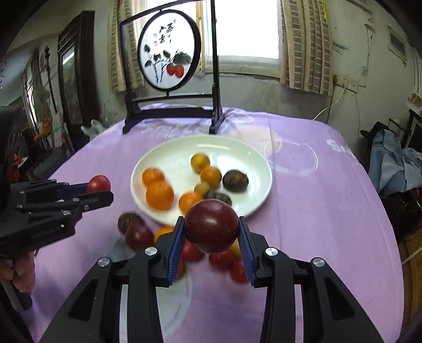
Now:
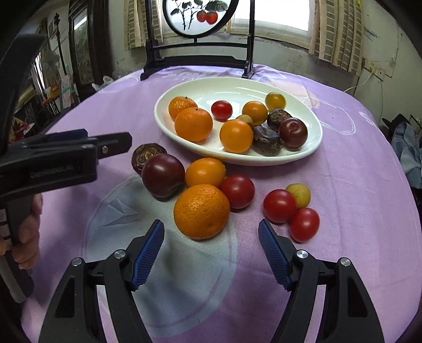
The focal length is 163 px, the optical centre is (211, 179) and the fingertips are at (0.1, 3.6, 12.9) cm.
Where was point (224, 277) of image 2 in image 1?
[183, 307]
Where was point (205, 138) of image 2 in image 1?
[170, 206]
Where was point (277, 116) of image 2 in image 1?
[230, 177]
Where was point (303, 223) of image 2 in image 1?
[241, 271]
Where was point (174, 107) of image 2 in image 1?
[146, 179]
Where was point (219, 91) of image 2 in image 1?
[187, 150]
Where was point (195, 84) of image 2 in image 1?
[165, 147]
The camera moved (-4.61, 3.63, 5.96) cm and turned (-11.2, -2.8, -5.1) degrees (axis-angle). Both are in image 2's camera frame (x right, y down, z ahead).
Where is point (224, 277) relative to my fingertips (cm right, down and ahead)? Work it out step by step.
In image 1: (183, 307)
Lens distortion: too large to triangulate
Estimated depth ≈ 11.0 cm
Right of the camera ≈ 1.0 cm
Down from the camera ≈ 7.6 cm
Offset = (right, down, depth) - fingertips = (1.0, 7.6, 11.0) - (0.1, 3.6, 12.9) = (0.9, 4.0, -1.9) cm
Between the fingers? no
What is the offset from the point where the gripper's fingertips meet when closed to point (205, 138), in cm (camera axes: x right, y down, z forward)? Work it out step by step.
In image 1: (170, 206)
Lens distortion: small
Corrected for the turn = (170, 206) rotated by (11.2, 2.8, 5.1) degrees = (178, 171)
Parallax in y = 171 - 138 = 33 px
Pixels from centre = 171 - 179 = -8 px
Depth = (focal length · move down - pixels from centre · move ahead) / parallax = (163 · 3.63 - (-8) · 5.96) / 33 = (591.69 - (-47.68)) / 33 = 639.37 / 33 = 19.4 cm
Right of the camera = (x - centre x) · depth / focal length = (205 - 211) · 19.4 / 163 = -0.7 cm
Down from the camera = (y - centre y) · depth / focal length = (138 - 179) · 19.4 / 163 = -4.9 cm
Offset = (right, down, depth) - fingertips = (-0.7, -4.9, 19.4) - (0.1, 3.6, 12.9) = (-0.8, -8.5, 6.5) cm
Between the fingers? no
